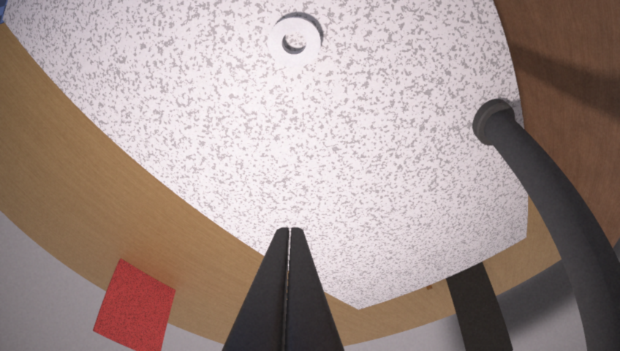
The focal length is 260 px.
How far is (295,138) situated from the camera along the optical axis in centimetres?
43.1

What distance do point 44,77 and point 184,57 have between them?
1.660 metres

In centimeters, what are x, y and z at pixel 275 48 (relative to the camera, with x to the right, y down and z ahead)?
(-4.5, -16.5, 31.6)

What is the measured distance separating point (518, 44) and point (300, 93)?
682mm

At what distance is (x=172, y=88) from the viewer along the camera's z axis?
363 millimetres

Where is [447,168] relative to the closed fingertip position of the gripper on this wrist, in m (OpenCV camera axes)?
(0.278, -0.037, 0.365)

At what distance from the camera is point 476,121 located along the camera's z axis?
392 millimetres

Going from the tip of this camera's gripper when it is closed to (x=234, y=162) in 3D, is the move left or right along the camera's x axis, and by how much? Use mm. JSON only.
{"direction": "left", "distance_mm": 127}

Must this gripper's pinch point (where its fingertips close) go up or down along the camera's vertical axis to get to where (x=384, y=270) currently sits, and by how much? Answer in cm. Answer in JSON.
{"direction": "down", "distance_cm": 25.4}

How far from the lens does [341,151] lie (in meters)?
0.447

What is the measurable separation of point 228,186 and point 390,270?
1.723ft

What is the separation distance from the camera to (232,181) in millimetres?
490

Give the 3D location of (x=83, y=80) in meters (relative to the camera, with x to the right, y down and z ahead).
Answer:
(-0.407, -0.172, 0.331)

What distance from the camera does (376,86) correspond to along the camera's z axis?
37.1 centimetres

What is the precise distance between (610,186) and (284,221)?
83.4cm

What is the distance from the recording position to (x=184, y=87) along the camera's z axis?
1.194 ft

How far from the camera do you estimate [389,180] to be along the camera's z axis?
49.2 cm

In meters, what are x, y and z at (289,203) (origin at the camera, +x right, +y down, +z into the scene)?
(-0.042, 0.057, 0.530)

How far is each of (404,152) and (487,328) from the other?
94.55 inches

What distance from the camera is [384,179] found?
0.490 meters

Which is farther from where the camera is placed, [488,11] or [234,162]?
[234,162]

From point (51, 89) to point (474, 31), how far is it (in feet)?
6.646

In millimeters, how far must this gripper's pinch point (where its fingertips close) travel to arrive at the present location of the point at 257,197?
420

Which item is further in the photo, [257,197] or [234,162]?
[257,197]

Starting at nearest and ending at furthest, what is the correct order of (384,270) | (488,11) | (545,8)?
(488,11), (545,8), (384,270)

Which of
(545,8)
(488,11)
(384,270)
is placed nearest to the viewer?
(488,11)

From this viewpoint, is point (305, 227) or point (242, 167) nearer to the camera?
point (242, 167)
